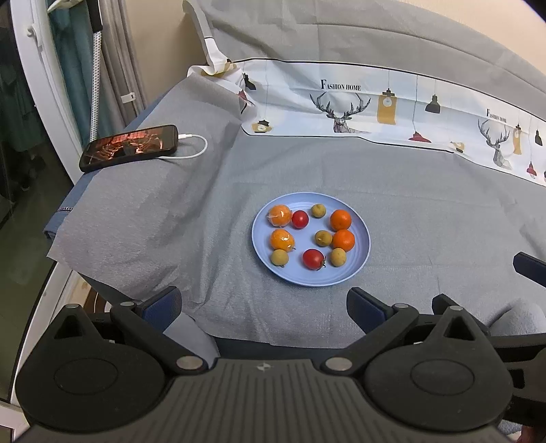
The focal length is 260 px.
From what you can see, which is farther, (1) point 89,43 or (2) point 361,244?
(1) point 89,43

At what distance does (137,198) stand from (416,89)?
787mm

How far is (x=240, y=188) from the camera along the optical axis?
1.656ft

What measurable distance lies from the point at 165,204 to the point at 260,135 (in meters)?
0.41

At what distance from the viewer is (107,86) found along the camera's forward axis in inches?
25.21

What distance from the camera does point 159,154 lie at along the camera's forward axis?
0.33m

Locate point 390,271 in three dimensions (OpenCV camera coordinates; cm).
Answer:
(20.3, 7.1, 37.5)

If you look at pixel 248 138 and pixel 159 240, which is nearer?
pixel 159 240

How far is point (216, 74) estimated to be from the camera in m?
0.53

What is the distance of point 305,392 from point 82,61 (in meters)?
0.95

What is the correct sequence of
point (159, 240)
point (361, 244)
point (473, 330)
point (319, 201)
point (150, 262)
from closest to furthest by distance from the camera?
point (473, 330) < point (150, 262) < point (159, 240) < point (361, 244) < point (319, 201)

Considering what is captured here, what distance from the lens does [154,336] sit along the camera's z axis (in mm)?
71

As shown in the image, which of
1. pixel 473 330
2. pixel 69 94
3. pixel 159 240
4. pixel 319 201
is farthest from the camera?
pixel 69 94

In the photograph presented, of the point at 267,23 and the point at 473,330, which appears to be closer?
the point at 473,330

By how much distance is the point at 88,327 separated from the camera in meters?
0.07

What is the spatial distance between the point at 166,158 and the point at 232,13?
552 mm

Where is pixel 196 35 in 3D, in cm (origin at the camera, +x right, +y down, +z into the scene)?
(-25.8, -70.6, 70.6)

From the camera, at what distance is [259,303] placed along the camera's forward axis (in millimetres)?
349

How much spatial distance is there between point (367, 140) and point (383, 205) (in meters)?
0.24

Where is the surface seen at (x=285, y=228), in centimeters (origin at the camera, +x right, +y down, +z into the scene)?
(3.1, 0.2, 43.0)

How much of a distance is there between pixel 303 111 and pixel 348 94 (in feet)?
0.49

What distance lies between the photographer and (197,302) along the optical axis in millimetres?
343

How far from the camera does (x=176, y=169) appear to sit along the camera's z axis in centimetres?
34.4
